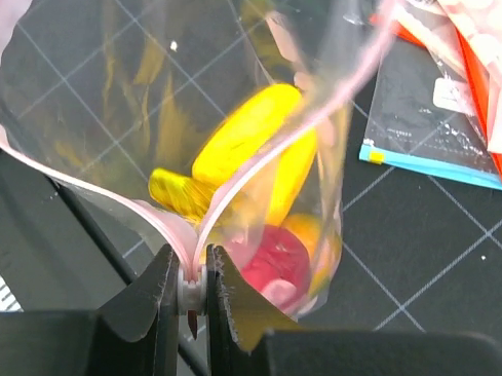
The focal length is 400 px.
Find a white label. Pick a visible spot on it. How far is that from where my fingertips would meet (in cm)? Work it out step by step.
Where the fingertips would meet: at (193, 250), depth ≈ 14.9 cm
White label: at (453, 97), depth ≈ 39.7 cm
Ahead = object depth - fingertip depth = 39.7 - 14.9 = 24.8 cm
Right of the fingertips ≈ 25.5 cm
Down from the fingertips ≈ -12.2 cm
Total distance = √(ahead² + right² + down²) = √(24.8² + 25.5² + (-12.2)²) = 37.6 cm
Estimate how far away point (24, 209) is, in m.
0.438
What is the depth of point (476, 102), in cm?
38.7
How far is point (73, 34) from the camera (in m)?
0.425
